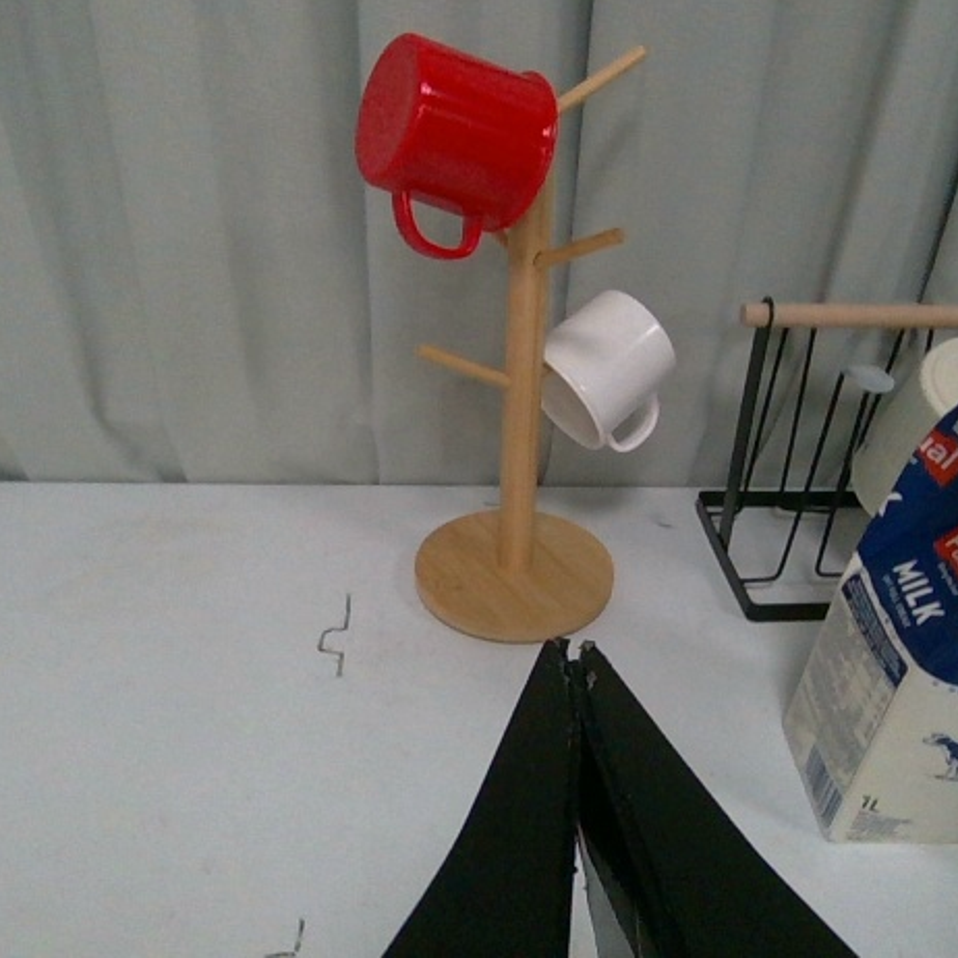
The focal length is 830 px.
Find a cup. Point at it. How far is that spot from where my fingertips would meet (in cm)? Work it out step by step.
Where the fingertips would meet: pixel (551, 647), depth ≈ 10.2 cm
Cup: pixel (610, 355), depth ≈ 46.2 cm
Forward = object depth − fingertip depth = 46.2 − 10.2 = 36.0 cm
Right of the fingertips ≈ 6.4 cm
Down from the fingertips ≈ -8.7 cm
Total distance = √(forward² + right² + down²) = √(36.0² + 6.4² + (-8.7)²) = 37.6 cm
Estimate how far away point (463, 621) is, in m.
0.485
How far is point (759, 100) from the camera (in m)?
0.461
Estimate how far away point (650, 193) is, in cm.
48.7
